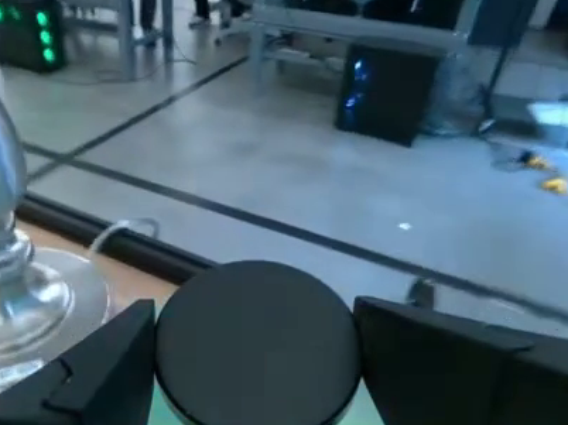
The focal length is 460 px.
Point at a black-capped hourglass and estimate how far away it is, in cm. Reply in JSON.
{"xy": [253, 342], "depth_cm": 10.1}
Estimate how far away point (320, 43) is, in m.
3.37
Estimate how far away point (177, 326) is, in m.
0.10
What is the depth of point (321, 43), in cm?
336.8
